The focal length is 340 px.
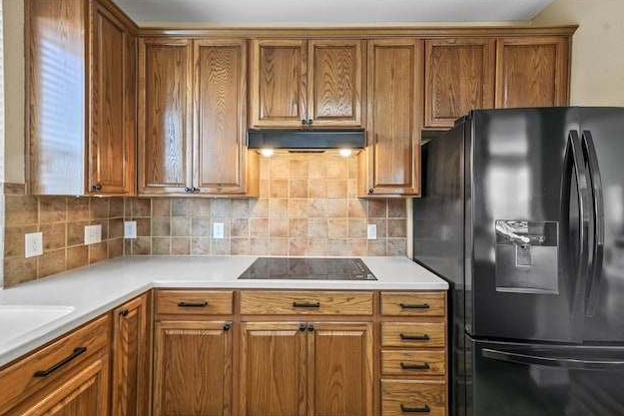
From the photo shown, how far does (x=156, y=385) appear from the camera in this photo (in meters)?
1.76

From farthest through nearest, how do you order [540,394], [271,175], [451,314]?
1. [271,175]
2. [451,314]
3. [540,394]

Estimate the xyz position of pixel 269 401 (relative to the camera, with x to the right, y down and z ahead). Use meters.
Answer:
(-0.22, 1.01, 1.77)

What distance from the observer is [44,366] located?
108 centimetres

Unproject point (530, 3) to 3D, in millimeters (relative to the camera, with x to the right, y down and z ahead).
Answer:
(1396, -1307, 2161)

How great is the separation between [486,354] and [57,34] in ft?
8.24

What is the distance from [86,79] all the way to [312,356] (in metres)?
1.79

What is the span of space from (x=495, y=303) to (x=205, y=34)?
216 cm

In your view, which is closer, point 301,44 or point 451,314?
point 451,314

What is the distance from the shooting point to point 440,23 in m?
2.38

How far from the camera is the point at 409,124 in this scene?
2071mm

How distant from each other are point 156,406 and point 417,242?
1799 mm

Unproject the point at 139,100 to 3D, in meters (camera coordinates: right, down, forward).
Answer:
(-1.06, -0.66, 2.09)

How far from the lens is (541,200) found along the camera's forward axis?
4.68 feet

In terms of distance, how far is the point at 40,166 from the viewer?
1.65m

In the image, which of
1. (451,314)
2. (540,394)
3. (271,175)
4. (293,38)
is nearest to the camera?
(540,394)

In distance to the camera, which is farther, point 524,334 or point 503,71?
point 503,71

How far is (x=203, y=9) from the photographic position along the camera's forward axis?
2216 mm

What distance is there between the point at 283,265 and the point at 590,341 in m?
1.56

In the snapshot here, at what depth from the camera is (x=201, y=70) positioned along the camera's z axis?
209cm

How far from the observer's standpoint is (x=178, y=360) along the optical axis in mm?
1764

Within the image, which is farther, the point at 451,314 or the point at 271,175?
the point at 271,175

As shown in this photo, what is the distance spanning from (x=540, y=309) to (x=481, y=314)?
23 cm
